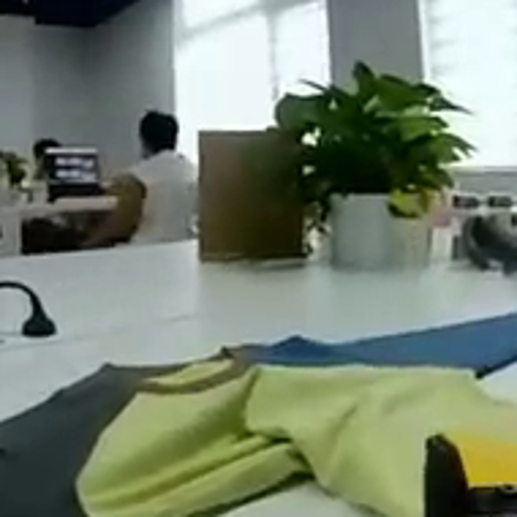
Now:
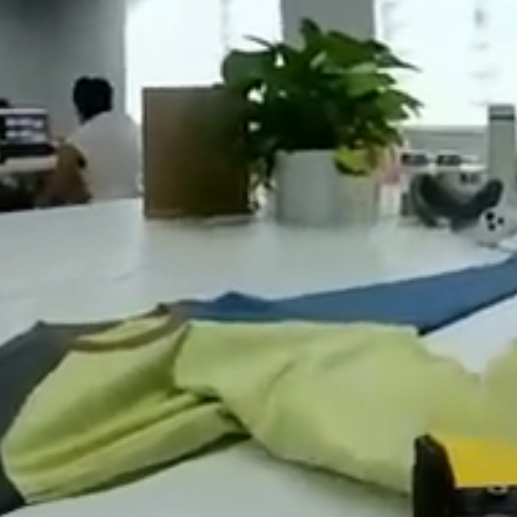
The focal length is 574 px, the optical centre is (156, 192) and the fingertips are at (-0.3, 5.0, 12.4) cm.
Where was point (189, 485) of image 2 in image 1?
out of view
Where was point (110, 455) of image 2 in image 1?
[183, 495]
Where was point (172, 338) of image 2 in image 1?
[242, 381]
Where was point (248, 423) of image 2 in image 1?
[316, 464]
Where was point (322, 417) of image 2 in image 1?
[387, 460]
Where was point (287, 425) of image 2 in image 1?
[353, 468]
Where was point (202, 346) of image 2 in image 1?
[271, 390]
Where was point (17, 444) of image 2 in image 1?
[93, 483]
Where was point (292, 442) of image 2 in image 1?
[358, 484]
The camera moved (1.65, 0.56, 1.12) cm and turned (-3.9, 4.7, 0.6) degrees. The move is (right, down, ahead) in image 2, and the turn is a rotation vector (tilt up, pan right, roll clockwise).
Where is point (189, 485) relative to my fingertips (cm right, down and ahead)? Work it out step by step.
Same point in image 1: out of view, so can't triangulate
Depth ≈ 24.5 cm
Right of the camera ≈ 1.5 cm
Down from the camera ≈ 13.8 cm
Offset = (right, down, depth) - fingertips = (1.5, 13.8, 24.5) - (-0.3, 5.0, 12.4) = (1.8, 8.8, 12.1) cm
Between the fingers? no
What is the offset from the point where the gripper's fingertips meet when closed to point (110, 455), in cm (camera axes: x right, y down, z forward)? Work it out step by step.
Same point in image 1: (183, 495)
Lens distortion: too large to triangulate
Depth ≈ 25.7 cm
Right of the camera ≈ -2.2 cm
Down from the camera ≈ 12.8 cm
Offset = (right, down, depth) - fingertips = (-2.2, 12.8, 25.7) - (-0.3, 5.0, 12.4) = (-1.9, 7.8, 13.3) cm
Between the fingers? no
